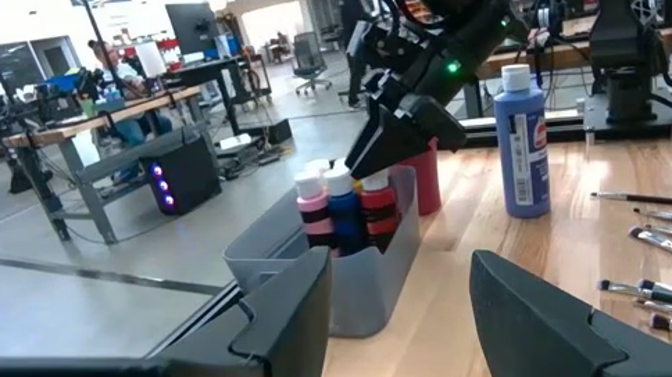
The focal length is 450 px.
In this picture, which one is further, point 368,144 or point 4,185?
point 4,185

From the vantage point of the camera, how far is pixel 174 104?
11.476ft

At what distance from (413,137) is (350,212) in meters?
0.101

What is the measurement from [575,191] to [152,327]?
2.025m

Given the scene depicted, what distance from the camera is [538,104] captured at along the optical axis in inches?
17.62

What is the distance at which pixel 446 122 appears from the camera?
35.5cm

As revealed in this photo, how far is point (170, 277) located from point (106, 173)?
1.107m

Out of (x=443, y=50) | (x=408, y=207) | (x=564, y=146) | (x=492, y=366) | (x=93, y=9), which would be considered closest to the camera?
(x=492, y=366)

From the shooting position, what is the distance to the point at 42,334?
227.4cm

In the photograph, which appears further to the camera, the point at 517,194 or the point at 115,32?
the point at 115,32

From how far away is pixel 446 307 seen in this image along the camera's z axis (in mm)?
379

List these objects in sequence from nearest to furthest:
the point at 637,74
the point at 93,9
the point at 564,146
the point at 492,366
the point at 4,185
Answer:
the point at 492,366 → the point at 637,74 → the point at 564,146 → the point at 93,9 → the point at 4,185

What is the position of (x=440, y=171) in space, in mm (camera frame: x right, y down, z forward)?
(163, -27, 691)

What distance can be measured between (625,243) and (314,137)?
4.399 meters

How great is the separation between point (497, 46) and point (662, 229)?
0.233 m

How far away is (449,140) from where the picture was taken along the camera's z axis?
1.181ft

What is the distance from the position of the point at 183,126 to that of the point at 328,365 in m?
3.570

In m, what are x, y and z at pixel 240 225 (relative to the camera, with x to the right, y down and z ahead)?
(-0.621, 0.244, 3.010)

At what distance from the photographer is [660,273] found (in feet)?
1.136

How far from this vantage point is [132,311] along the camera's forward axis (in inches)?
89.53

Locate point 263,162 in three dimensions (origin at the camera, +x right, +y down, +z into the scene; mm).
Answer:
(-680, -240, 4317)

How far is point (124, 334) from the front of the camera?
2.081 metres
